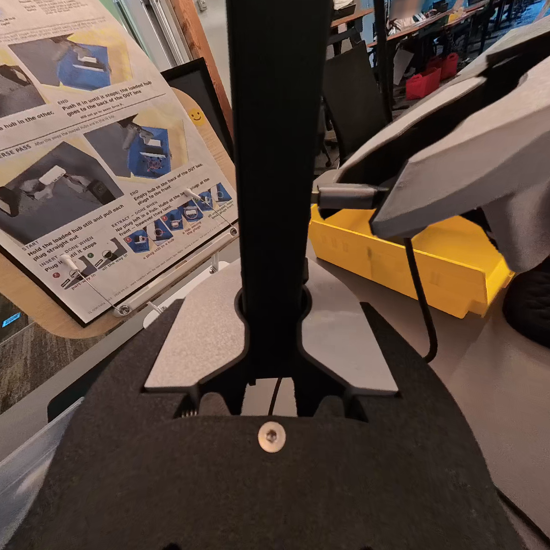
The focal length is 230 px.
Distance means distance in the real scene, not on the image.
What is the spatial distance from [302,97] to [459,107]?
8.8 centimetres

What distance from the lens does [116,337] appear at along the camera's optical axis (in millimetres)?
484

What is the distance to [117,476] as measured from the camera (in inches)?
1.70

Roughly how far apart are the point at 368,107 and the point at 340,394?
5.245ft

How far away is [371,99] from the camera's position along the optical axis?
4.149 feet

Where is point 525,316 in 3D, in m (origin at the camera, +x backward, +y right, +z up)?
(-0.274, 0.298, -0.049)

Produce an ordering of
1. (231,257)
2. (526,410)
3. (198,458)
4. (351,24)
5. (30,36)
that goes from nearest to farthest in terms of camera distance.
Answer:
(198,458), (526,410), (30,36), (231,257), (351,24)

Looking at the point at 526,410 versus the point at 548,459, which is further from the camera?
the point at 526,410

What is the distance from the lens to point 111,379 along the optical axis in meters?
0.064

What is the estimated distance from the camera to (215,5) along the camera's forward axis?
12.476 ft

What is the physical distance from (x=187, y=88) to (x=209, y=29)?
15.650 feet

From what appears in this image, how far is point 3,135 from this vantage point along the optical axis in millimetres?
253

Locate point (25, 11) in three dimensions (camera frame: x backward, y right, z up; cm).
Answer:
(-28.5, -30.8, 32.5)

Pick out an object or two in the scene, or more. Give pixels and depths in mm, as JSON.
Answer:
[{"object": "plug", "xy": [346, 196], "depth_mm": 89}, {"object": "instruction sheet", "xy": [89, 149], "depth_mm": 290}, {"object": "yellow bin", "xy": [444, 281], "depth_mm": 284}]

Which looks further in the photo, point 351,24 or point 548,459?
point 351,24

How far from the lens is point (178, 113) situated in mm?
340

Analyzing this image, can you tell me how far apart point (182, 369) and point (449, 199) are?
0.087 meters

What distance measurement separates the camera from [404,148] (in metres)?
0.100
